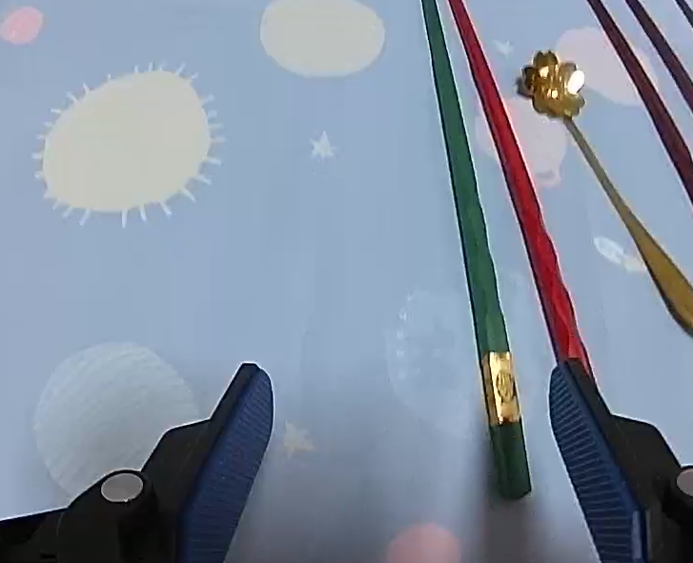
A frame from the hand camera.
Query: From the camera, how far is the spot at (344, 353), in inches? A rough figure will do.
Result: 6in
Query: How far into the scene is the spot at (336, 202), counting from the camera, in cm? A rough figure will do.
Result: 18cm
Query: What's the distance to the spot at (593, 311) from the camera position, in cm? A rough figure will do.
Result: 17cm
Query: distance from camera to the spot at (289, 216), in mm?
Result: 177mm
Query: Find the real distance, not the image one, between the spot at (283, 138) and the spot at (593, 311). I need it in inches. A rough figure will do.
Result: 4in
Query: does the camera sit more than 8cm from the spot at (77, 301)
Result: yes
